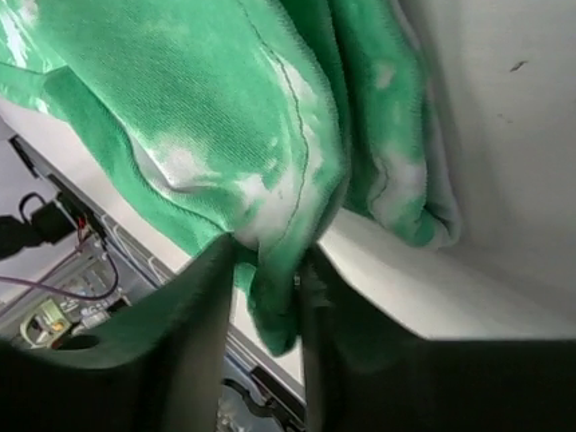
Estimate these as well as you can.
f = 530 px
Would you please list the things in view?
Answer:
Green and white fabric, dark gripper fingers, pale surface, cables, electronic parts
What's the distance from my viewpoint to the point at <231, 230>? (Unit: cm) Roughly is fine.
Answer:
15
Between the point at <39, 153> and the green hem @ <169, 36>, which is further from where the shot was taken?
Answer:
point at <39, 153>
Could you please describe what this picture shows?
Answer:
A dark gripper is at a piece of green and white fabric lying on a pale surface, with some cables and electronic parts visible off to the side.
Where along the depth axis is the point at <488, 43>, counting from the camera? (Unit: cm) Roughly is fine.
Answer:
9
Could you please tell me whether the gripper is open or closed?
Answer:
Mostly closed, around the fabric
